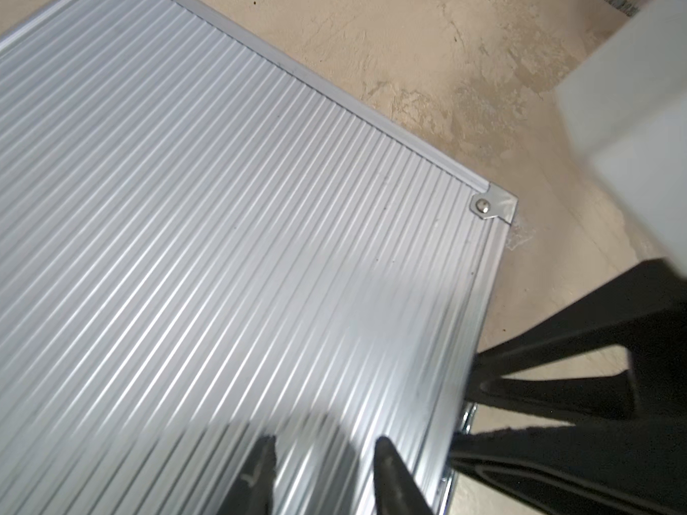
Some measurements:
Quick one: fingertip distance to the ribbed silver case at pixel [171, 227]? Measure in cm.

8.2 cm

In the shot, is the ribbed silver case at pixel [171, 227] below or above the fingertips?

above

